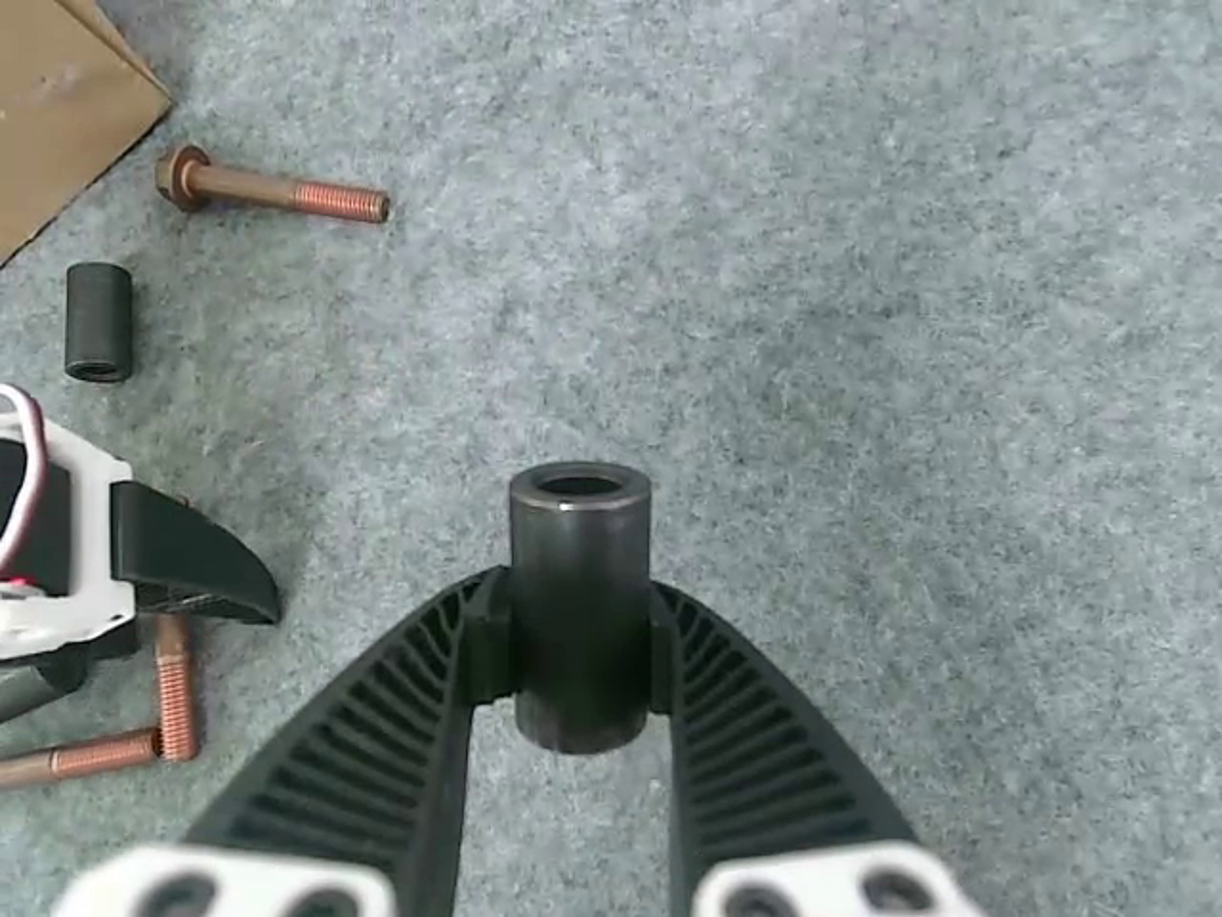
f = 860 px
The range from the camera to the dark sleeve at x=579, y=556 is 4.6 inches.
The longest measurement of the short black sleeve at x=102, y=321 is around 1.5 inches.
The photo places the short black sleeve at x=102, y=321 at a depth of 10.4 inches.
